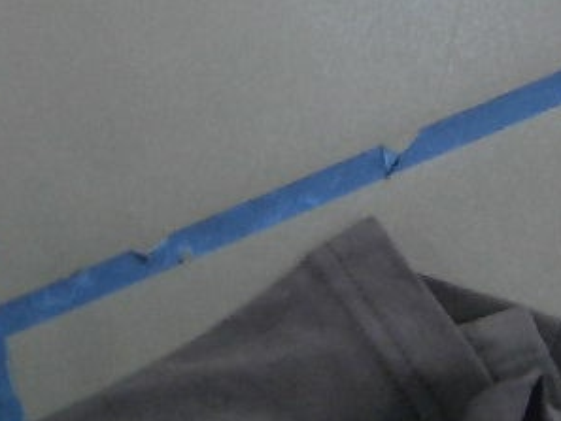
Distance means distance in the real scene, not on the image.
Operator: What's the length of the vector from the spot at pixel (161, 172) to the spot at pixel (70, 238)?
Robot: 3.3 cm
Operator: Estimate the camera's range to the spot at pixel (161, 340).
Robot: 24.6 cm
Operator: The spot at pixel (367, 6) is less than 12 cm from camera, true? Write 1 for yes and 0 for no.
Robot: 0
